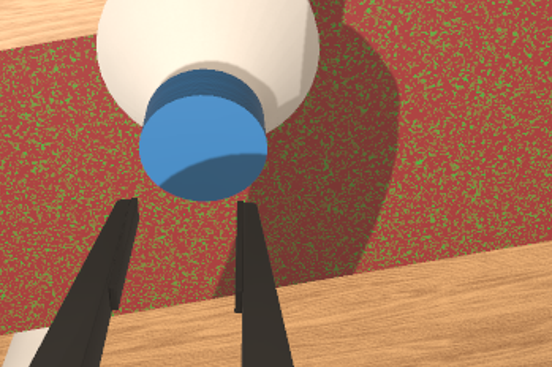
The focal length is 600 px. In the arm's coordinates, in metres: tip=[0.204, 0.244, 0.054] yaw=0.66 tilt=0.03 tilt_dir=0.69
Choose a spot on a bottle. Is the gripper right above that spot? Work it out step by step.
Bottle: at (209, 32)
Spot straight below the gripper: (189, 186)
Error right in the image ≈ 0.004 m
Error up in the image ≈ 0.028 m
Image right, in the arm's axes = (cos(yaw), sin(yaw)) = (cos(0.66), sin(0.66)) = (0.790, 0.613)
Image up, in the arm's axes = (-sin(yaw), cos(yaw)) = (-0.613, 0.790)
Move = error right × image right + error up × image up = 0.004 × (0.790, 0.613) + 0.028 × (-0.613, 0.790) = (-0.014, 0.025) m
Goal = tip + move = (0.204, 0.244) + (-0.014, 0.025) = (0.190, 0.269) m
Distance to move = √((-0.014)² + 0.025²) = 0.029 m
Lined up (within 0.02 m)? 0.029 ≥ 0.02, so no
